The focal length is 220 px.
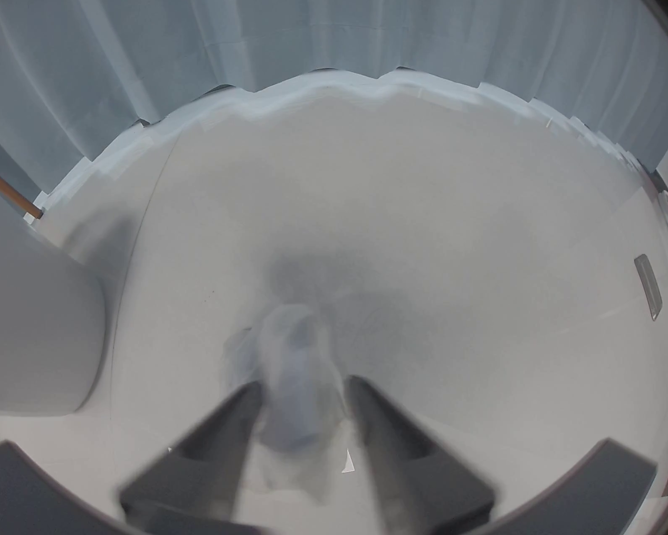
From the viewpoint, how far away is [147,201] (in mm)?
223

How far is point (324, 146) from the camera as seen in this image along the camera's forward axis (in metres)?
0.254

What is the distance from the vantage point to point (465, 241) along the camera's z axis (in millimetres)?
192

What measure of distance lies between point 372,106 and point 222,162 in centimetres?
25.1

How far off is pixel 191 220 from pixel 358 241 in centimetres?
17.9

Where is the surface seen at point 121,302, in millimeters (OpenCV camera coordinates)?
(-219, 35, 160)

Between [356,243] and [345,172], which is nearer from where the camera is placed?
[356,243]

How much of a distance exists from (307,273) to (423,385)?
12.3cm

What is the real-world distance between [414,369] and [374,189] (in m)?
0.171

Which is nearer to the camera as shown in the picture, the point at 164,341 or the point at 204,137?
the point at 164,341

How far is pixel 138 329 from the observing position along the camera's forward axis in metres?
0.149

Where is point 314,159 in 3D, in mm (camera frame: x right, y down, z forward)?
(-21, -129, 243)

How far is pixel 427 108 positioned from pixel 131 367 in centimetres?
52.8

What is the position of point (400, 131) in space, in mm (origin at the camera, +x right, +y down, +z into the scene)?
(96, -189, 272)

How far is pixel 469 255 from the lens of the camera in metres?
0.185

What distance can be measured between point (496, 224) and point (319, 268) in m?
0.193

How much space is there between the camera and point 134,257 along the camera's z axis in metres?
0.184

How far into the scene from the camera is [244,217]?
0.204 metres

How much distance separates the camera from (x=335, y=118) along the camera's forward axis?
0.945 feet

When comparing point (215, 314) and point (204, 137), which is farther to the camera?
point (204, 137)

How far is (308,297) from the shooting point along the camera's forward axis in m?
0.168
